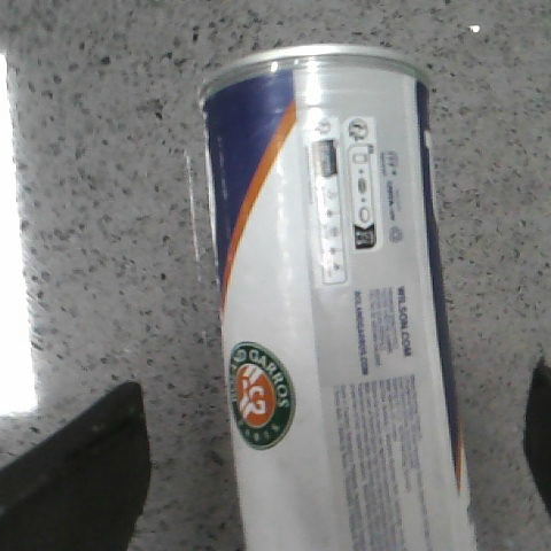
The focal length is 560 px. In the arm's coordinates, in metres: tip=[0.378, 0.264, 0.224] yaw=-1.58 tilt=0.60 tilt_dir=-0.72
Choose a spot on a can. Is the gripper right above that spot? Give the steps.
Can: pixel (349, 459)
Spot straight below the gripper: (288, 395)
Error right in the picture ~ 0.015 m
Error up in the picture ~ -0.017 m
Picture right, in the arm's axes = (cos(yaw), sin(yaw)) = (cos(-1.58), sin(-1.58)) = (-0.009, -1.000)
Picture up, in the arm's axes = (-sin(yaw), cos(yaw)) = (1.000, -0.009)
Move = error right * picture right + error up * picture up = 0.015 * (-0.009, -1.000) + (-0.017) * (1.000, -0.009) = (-0.017, -0.015) m
Target = tip + move = (0.378, 0.264) + (-0.017, -0.015) = (0.361, 0.249) m
Length of the move = sqrt((-0.017)**2 + (-0.015)**2) = 0.023 m
Lined up (within 0.02 m)? 0.023 >= 0.02, so no
